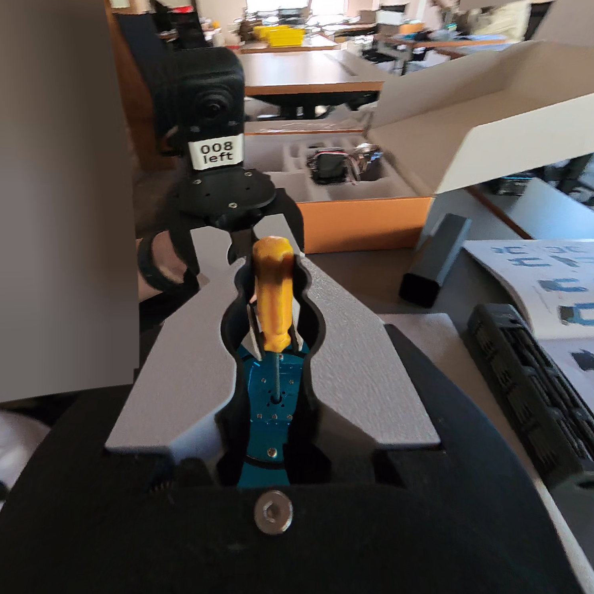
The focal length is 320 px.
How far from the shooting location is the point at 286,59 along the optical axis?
1.861 meters

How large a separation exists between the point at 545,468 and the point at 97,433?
0.323m

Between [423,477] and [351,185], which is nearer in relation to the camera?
[423,477]

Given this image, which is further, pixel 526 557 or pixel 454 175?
pixel 454 175

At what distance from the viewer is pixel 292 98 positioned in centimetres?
131.5

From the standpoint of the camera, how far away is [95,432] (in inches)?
2.54

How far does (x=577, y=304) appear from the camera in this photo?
38.6 cm

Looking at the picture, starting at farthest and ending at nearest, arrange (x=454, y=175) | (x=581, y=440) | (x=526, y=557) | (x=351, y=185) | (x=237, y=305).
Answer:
(x=351, y=185) > (x=454, y=175) > (x=581, y=440) > (x=237, y=305) > (x=526, y=557)

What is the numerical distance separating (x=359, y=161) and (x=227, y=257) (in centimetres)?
45.9

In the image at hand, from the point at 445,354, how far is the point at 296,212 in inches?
9.20

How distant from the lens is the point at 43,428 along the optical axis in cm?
32.5

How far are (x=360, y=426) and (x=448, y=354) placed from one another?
32.2cm

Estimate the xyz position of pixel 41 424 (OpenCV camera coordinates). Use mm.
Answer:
(-275, 136, 331)

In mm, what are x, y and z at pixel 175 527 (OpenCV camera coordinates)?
(-19, 35, 48)

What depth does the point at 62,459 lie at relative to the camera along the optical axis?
0.060 m

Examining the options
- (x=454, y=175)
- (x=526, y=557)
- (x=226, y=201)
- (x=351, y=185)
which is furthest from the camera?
(x=351, y=185)

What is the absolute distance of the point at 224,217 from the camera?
22.5 cm

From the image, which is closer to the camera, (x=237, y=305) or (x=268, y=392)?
(x=237, y=305)

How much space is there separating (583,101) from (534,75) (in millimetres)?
311

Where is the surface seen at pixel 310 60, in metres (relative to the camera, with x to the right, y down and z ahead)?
(0.071, -1.350, 1.791)

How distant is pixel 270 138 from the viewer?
26.11 inches

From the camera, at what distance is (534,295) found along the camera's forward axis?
1.292ft

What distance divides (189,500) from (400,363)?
0.186ft
